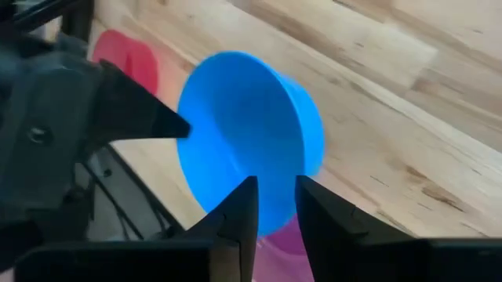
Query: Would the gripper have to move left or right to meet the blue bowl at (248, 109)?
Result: That's left.
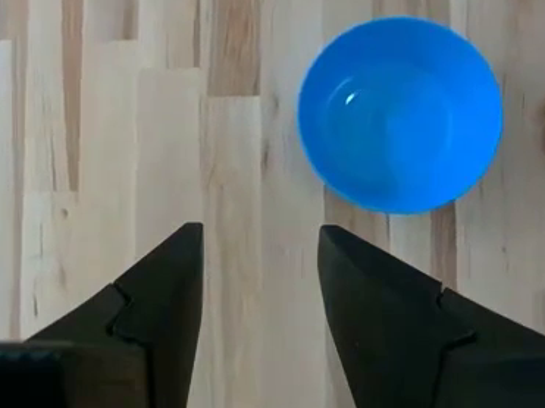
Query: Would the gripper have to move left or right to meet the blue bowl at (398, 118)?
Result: That's right.
